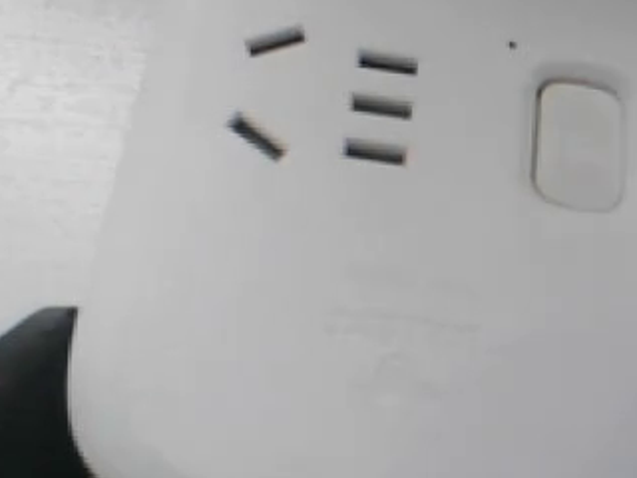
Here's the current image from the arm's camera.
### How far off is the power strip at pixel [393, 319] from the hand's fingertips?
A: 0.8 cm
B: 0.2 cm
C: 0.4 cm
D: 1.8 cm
D

